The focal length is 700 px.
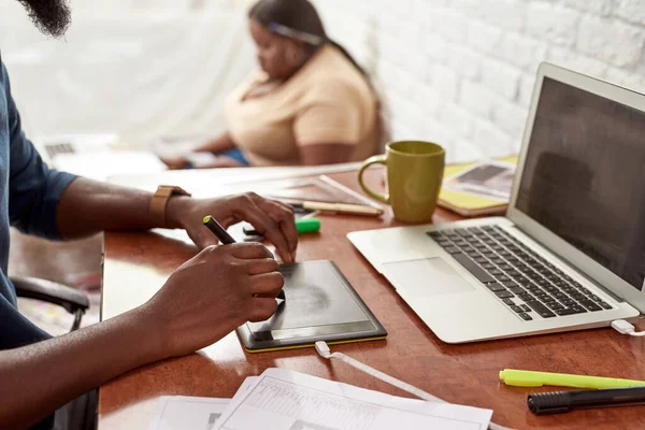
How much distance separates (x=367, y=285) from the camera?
935mm

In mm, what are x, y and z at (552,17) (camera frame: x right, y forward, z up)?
(465, 1418, 400)

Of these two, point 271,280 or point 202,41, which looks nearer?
point 271,280

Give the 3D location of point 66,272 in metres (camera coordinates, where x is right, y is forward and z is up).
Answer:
(-0.71, 1.94, -0.16)

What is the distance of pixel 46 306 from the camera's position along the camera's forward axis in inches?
73.7

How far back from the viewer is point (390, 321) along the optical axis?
85 cm

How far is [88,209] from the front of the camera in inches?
45.8

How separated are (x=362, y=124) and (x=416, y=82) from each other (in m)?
0.29

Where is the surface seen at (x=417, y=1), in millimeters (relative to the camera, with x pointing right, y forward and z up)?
(285, 2092, 638)

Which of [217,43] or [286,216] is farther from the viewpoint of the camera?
[217,43]

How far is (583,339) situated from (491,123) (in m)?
0.98

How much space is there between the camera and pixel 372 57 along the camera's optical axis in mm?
2516

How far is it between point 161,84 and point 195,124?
0.80ft

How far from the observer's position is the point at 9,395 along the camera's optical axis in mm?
687

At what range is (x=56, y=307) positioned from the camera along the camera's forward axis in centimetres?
187

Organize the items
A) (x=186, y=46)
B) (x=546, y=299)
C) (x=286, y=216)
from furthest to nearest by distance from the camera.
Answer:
(x=186, y=46), (x=286, y=216), (x=546, y=299)

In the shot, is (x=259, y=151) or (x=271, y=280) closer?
(x=271, y=280)

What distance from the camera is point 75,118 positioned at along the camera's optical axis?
328cm

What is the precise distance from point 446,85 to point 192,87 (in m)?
1.74

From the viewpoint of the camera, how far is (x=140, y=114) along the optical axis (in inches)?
132

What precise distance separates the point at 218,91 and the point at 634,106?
273 centimetres

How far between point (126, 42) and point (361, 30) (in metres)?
1.24

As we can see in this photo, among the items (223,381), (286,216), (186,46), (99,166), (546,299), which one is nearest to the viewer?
(223,381)
